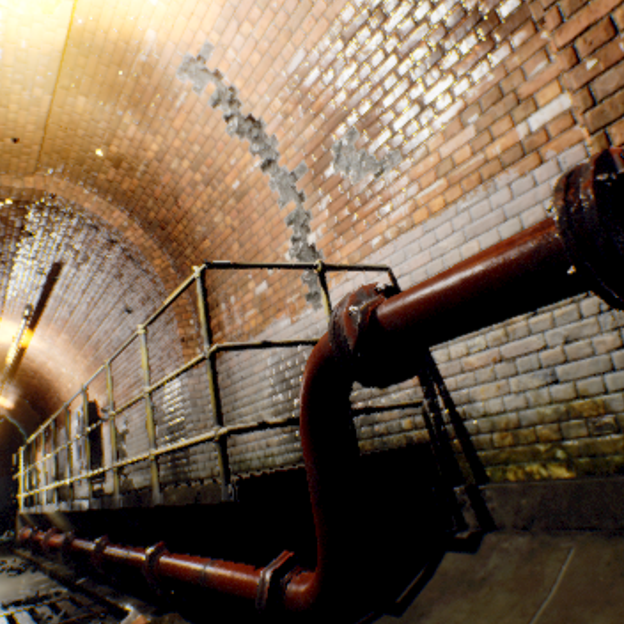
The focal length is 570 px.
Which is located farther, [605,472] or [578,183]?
[605,472]

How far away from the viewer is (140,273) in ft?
26.5

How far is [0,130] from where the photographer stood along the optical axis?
5.70 meters

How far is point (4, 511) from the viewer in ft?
84.5

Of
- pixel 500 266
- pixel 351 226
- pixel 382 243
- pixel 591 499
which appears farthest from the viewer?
pixel 351 226

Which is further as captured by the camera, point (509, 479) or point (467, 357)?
point (467, 357)

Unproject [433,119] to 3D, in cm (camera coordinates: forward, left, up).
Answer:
(356, -78, 124)

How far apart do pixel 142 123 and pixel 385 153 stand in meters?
2.95

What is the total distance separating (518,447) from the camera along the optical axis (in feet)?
10.6

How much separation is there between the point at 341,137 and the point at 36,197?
447cm

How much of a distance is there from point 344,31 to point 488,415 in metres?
2.74

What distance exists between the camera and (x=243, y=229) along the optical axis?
578cm

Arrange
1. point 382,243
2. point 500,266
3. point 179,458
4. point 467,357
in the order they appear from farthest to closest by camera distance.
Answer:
point 179,458 > point 382,243 > point 467,357 > point 500,266

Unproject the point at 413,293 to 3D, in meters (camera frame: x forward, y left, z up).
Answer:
(1.89, -0.34, 0.07)

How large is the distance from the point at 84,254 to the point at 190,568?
608 centimetres

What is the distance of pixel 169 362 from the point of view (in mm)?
8204

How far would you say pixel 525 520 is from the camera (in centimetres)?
309

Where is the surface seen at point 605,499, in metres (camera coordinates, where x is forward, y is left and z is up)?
(2.71, -1.35, -0.85)

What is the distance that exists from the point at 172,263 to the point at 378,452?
4.55 metres

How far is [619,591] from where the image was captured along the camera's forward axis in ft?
7.65

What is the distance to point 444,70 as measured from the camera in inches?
135

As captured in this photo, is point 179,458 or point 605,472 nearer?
point 605,472

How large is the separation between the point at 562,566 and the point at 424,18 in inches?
121
